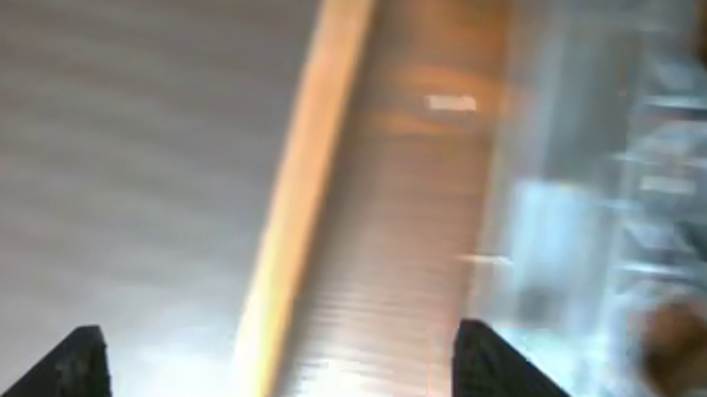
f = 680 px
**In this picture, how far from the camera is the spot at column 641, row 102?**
0.235 metres

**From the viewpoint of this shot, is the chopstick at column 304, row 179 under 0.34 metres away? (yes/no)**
Yes

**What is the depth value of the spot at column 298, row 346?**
0.262 metres

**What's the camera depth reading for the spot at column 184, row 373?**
0.264 metres

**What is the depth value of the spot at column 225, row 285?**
0.259 metres

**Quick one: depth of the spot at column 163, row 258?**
0.259 metres

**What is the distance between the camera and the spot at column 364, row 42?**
0.247 metres

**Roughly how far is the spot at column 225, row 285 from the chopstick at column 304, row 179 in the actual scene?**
0.051 metres

